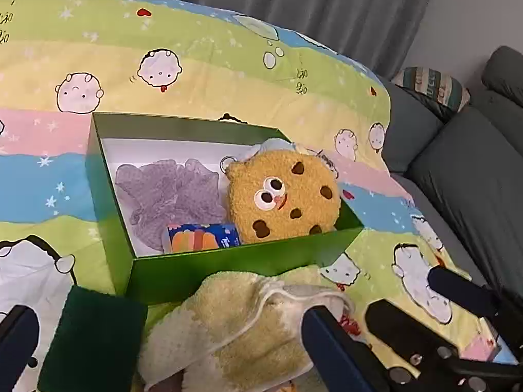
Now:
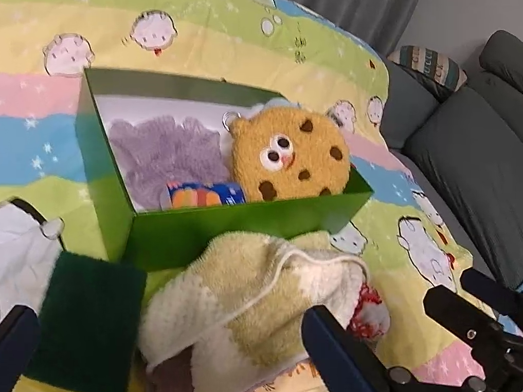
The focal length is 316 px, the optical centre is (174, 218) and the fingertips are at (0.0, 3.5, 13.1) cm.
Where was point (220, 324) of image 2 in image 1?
[208, 352]
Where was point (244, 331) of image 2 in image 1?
[230, 358]
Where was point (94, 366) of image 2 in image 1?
[100, 384]
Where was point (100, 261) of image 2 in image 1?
[106, 295]
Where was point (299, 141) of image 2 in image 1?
[290, 182]
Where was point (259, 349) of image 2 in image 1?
[241, 375]
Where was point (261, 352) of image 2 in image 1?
[243, 377]
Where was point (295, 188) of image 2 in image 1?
[287, 225]
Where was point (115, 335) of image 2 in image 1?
[118, 359]
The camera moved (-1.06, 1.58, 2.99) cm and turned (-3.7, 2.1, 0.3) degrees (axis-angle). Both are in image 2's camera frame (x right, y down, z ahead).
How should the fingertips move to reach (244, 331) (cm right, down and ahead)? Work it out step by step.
Match in image 1: (230, 358)
Lens distortion: noticeable, but triangulation still works here
Without the rotation = (230, 358) rotated by (3.7, -2.1, -0.3) degrees = (217, 333)
Shift in x = 217 - 244 = -27 px
Pixels from centre = 217 - 174 = 43 px
Depth = (focal length * move right - pixels from centre * move ahead) / shift = (316 * (-1.06) - 43 * 2.99) / (-27) = (-334.96 - 128.57) / (-27) = -463.53 / (-27) = 17.2 cm
Right of the camera: about 4.1 cm
Down from the camera: about 6.5 cm
Offset = (right, down, depth) - fingertips = (4.1, 6.5, 17.2) - (0.0, 3.5, 13.1) = (4.1, 3.0, 4.1) cm
Is that point where the fingertips would close? no
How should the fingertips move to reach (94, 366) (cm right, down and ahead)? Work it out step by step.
Match in image 1: (100, 384)
Lens distortion: too large to triangulate
Estimated depth: about 15.7 cm
Right of the camera: about -4.4 cm
Down from the camera: about 8.1 cm
Offset = (right, down, depth) - fingertips = (-4.4, 8.1, 15.7) - (0.0, 3.5, 13.1) = (-4.4, 4.6, 2.6) cm
Is that point where the fingertips would close? no
